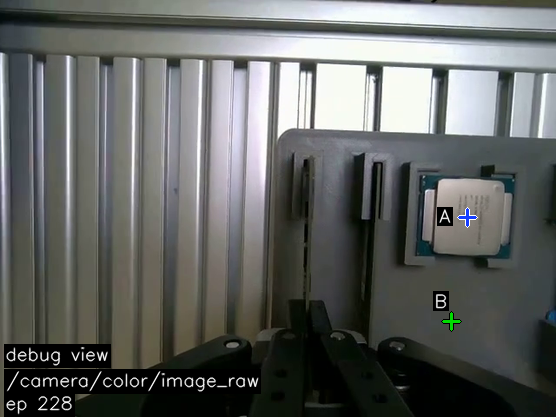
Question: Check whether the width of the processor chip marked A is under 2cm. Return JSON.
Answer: {"estimate": false}

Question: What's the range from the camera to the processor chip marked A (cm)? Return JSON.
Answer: {"estimate_cm": 18.6}

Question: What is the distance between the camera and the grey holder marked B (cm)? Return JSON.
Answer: {"estimate_cm": 20.2}

